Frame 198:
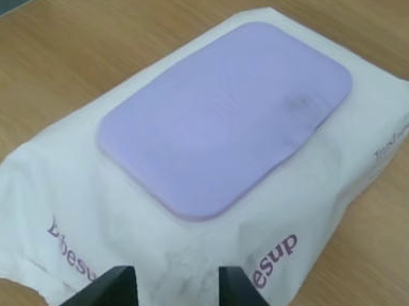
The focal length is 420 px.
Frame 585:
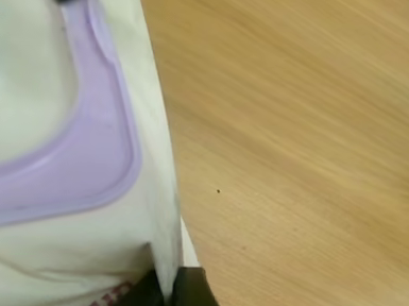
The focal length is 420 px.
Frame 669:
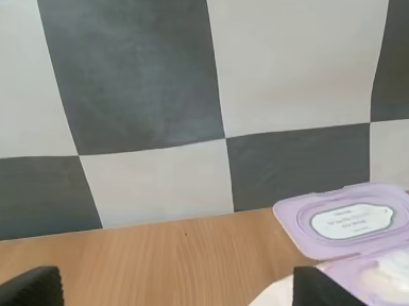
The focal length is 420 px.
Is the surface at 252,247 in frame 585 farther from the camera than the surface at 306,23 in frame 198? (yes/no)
No

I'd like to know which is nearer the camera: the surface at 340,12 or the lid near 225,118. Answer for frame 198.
The lid near 225,118

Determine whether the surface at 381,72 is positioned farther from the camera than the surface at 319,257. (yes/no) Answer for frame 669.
Yes

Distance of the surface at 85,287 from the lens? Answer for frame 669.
~0.382 meters

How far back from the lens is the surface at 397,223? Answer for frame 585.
~0.241 meters

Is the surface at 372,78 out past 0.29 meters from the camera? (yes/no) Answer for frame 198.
No

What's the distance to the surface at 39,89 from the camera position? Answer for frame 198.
~0.279 meters

